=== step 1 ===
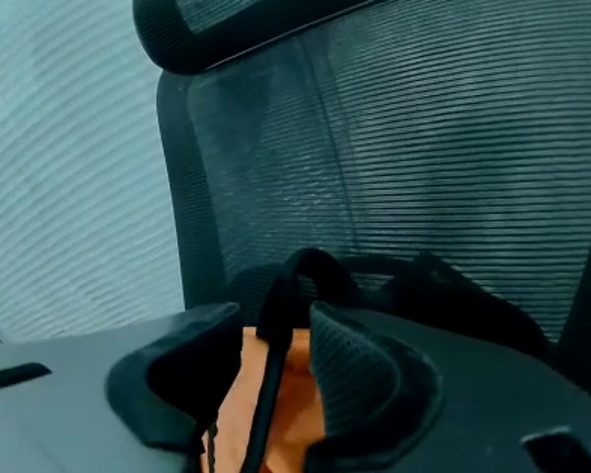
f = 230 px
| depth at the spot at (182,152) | 26.2 centimeters |
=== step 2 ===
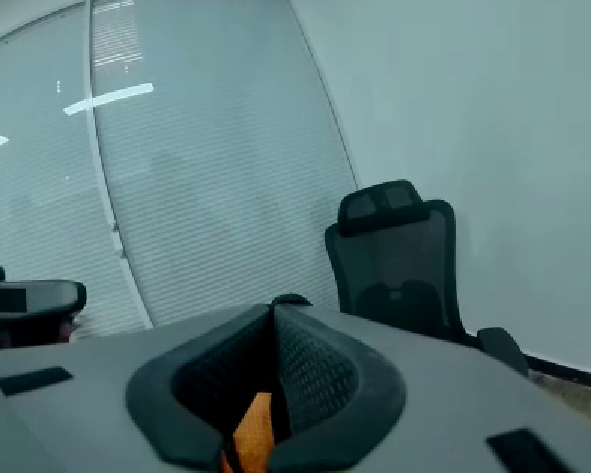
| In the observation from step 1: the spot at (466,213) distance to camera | 13.4 centimeters |
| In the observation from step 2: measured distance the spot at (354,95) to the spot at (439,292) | 94.3 centimeters |
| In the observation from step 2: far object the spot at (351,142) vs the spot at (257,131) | the spot at (351,142) |
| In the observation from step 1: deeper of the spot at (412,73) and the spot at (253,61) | the spot at (253,61) |
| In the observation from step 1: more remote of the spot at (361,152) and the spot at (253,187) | the spot at (253,187) |
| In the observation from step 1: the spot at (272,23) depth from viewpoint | 14.7 centimeters |
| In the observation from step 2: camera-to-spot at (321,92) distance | 101.2 centimeters |
